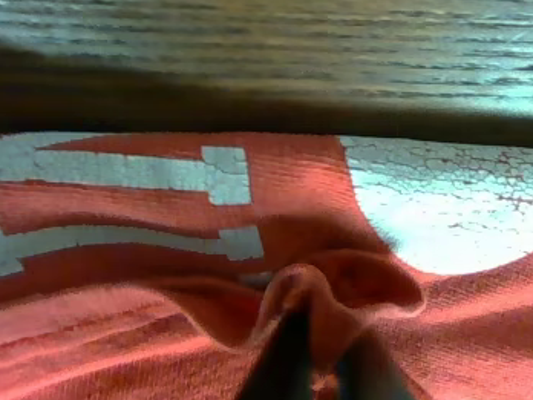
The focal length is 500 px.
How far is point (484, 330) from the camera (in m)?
0.097
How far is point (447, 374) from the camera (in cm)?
10.1
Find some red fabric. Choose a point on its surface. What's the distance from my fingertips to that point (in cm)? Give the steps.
Where the fingertips would meet: pixel (325, 325), depth ~ 9.5 cm
Red fabric: pixel (111, 336), depth ~ 8.9 cm
Ahead = object depth - fingertip depth = 8.9 - 9.5 = -0.6 cm
Right of the fingertips ~ -3.8 cm
Down from the fingertips ~ 0.0 cm
Distance = sqrt(ahead**2 + right**2 + down**2) = sqrt((-0.6)**2 + (-3.8)**2 + 0.0**2) = 3.8 cm
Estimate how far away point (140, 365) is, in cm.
9.3
